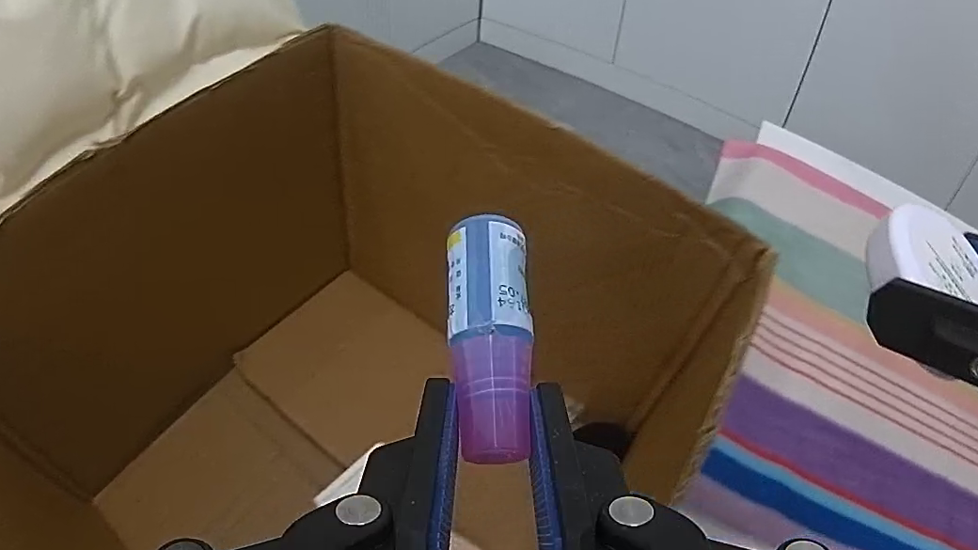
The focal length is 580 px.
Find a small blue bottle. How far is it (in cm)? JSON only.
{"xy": [491, 291], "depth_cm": 12.8}
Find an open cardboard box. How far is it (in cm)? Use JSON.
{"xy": [49, 371], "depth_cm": 24.2}
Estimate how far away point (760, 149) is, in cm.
57.0
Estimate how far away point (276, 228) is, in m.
0.368
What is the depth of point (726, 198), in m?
0.518
